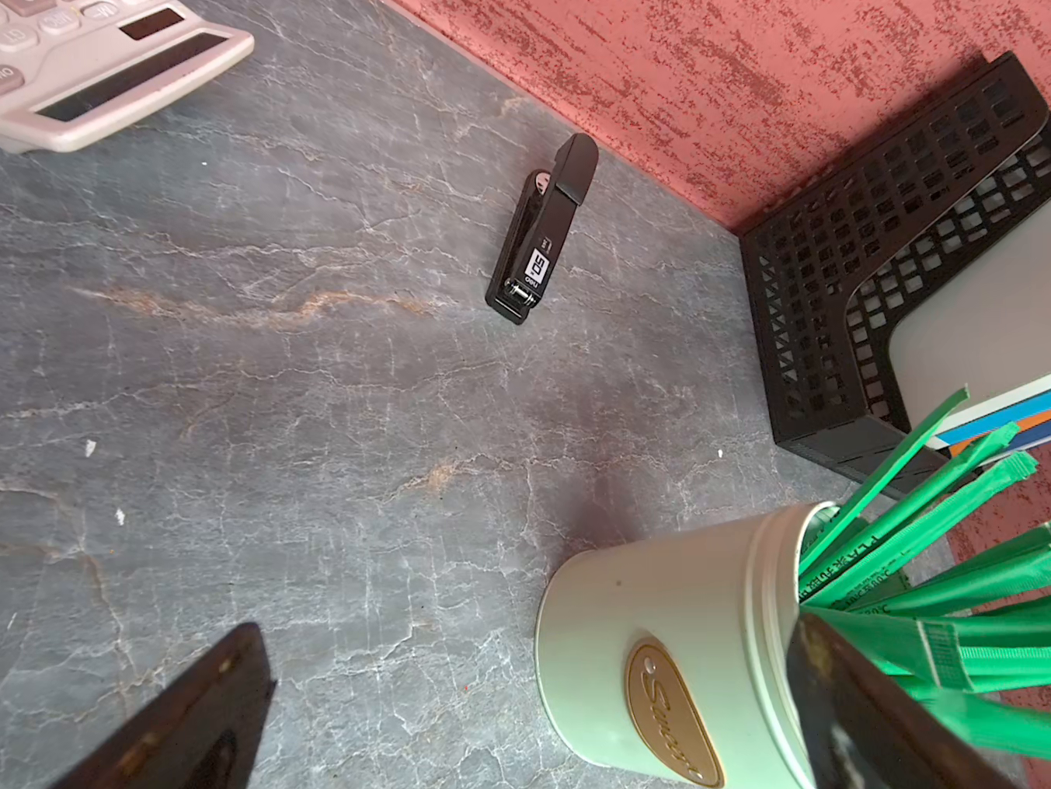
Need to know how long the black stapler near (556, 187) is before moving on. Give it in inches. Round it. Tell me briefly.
Approximately 6 inches.
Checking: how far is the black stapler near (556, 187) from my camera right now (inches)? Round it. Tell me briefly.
Looks like 15 inches.
